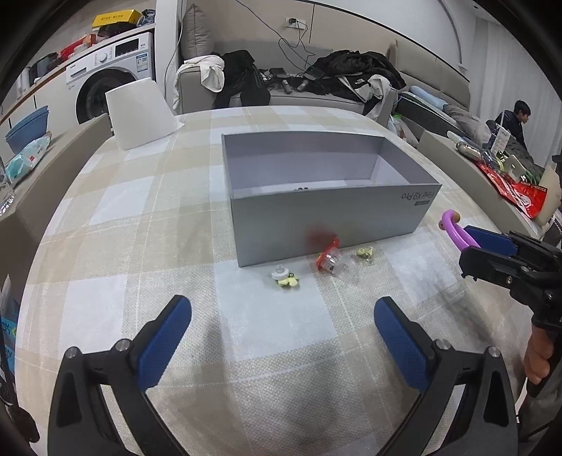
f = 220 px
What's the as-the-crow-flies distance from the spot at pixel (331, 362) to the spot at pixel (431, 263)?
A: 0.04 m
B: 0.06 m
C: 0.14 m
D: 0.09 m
C
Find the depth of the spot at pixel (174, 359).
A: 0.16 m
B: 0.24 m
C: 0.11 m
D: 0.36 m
C
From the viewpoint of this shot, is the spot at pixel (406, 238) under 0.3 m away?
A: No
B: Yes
B
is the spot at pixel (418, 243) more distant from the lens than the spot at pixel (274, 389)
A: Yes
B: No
A
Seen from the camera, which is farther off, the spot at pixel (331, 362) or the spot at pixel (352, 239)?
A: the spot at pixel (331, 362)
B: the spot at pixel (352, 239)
B
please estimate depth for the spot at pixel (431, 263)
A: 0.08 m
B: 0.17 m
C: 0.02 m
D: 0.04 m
B
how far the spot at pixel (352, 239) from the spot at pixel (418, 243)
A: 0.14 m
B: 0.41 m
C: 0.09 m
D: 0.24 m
C
